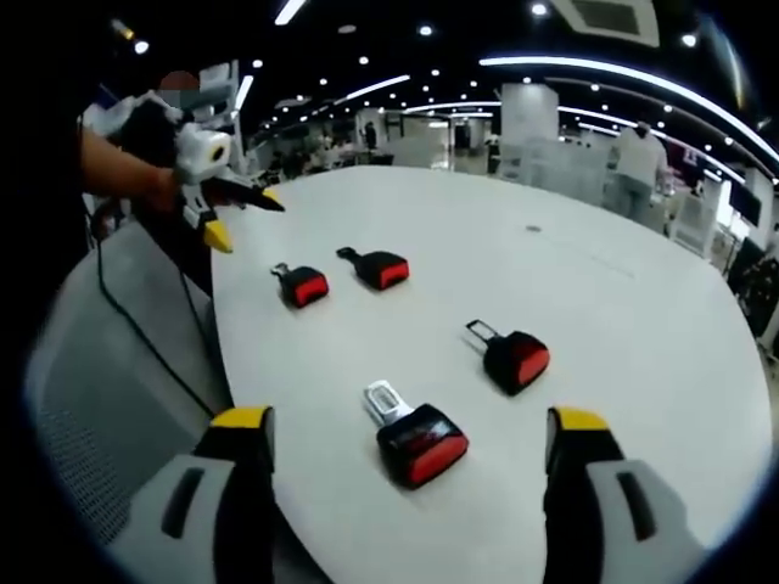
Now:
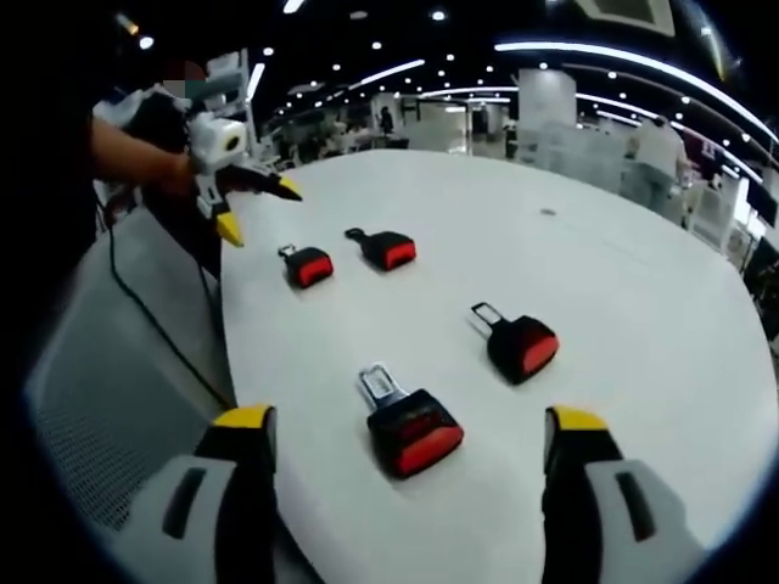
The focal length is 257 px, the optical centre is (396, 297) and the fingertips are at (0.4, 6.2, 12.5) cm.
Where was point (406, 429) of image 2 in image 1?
[413, 442]
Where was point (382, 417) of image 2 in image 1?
[390, 433]
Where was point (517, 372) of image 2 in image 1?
[513, 384]
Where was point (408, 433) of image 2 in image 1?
[416, 446]
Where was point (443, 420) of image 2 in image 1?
[449, 431]
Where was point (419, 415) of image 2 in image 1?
[425, 428]
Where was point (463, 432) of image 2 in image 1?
[468, 441]
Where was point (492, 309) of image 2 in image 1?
[485, 326]
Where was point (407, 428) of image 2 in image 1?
[414, 441]
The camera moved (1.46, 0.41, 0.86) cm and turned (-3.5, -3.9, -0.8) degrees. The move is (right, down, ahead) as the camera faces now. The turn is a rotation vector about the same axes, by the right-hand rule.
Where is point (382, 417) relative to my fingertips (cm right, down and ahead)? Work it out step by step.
In image 1: (390, 433)
Lens distortion: small
Corrected for the turn = (390, 433) rotated by (3.5, 3.9, 0.8) degrees = (406, 414)
Disparity in x = 406 − 382 = 24 px
Pixels from centre = 406 − 396 = 10 px
Depth = (focal length × move right − pixels from centre × move ahead) / disparity = (257 × 1.46 − 10 × 0.86) / 24 = (375.22 − 8.6) / 24 = 366.62 / 24 = 15.3 cm
Right of the camera ≈ -0.9 cm
Down from the camera ≈ 7.8 cm
From the fingertips = (right, down, depth) − fingertips = (-0.9, 7.8, 15.3) − (0.4, 6.2, 12.5) = (-1.3, 1.6, 2.8) cm
Between the fingers? no
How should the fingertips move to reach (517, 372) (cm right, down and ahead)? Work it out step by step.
In image 1: (513, 384)
Lens distortion: large, but it mostly cancels out here
Corrected for the turn = (513, 384) rotated by (3.5, 3.9, 0.8) degrees = (531, 371)
Disparity in x = 531 − 517 = 14 px
Pixels from centre = 531 − 396 = 135 px
Depth = (focal length × move right − pixels from centre × move ahead) / disparity = (257 × 1.46 − 135 × 0.86) / 14 = (375.22 − 116.1) / 14 = 259.12 / 14 = 18.5 cm
Right of the camera ≈ 9.8 cm
Down from the camera ≈ 6.1 cm
From the fingertips = (right, down, depth) − fingertips = (9.8, 6.1, 18.5) − (0.4, 6.2, 12.5) = (9.4, -0.1, 6.0) cm
Between the fingers? no
